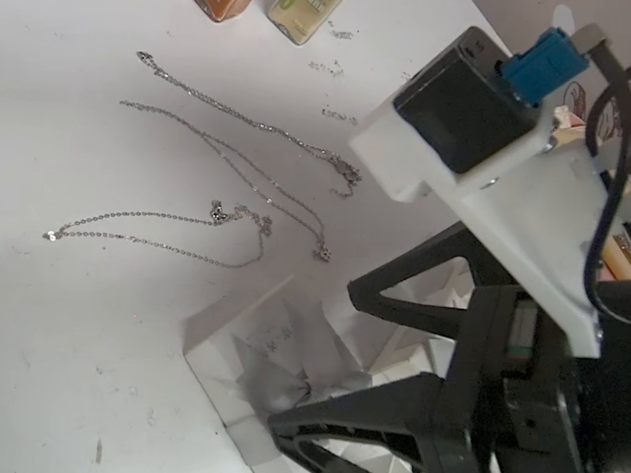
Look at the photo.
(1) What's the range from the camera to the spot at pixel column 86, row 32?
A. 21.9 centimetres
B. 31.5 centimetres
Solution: B
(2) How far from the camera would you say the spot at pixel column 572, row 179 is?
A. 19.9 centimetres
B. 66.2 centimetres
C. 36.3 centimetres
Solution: A
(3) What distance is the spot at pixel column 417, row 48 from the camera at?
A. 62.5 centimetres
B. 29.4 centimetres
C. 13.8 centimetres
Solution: A
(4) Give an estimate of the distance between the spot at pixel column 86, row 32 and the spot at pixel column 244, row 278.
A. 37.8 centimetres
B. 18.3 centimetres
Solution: B
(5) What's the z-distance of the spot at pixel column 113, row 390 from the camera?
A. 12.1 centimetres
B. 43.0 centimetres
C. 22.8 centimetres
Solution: C
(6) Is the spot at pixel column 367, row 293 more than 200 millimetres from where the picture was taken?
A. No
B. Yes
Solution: B
